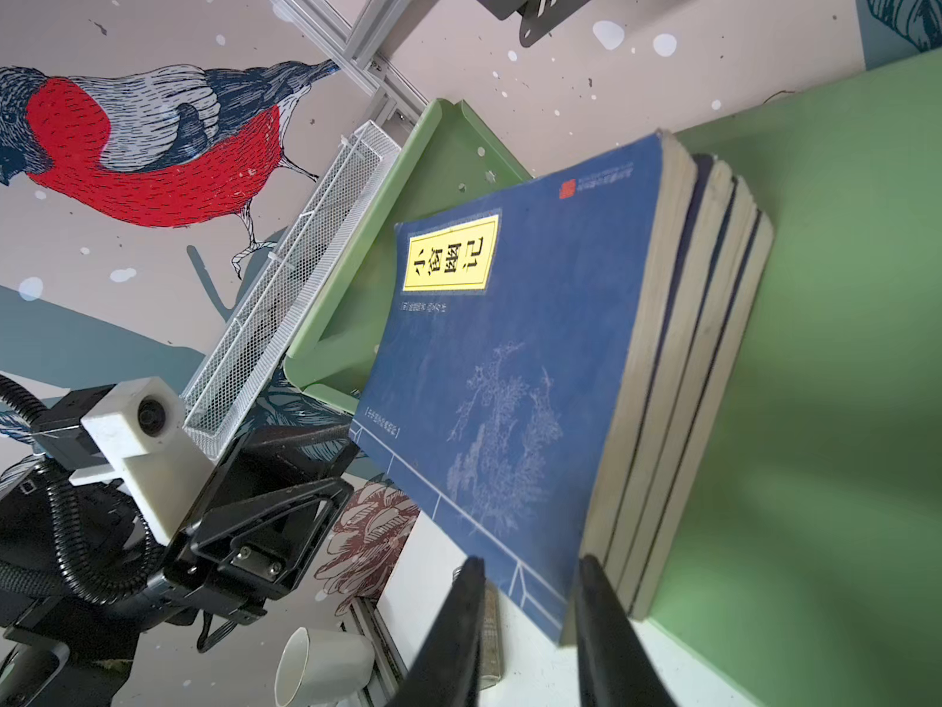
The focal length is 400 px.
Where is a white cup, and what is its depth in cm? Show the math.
Pixel: (328, 658)
Edge pixels: (278, 665), (369, 676)
Apparent size = √((369 − 278)² + (676 − 665)²) = 92 px
Physical size ≈ 12.7 cm
Distance = focal length × physical size ÷ apparent size = 400 × 12.7 ÷ 92 = 55.2 cm
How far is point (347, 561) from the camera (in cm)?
69.4
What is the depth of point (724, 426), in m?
0.13
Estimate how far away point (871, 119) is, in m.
0.14
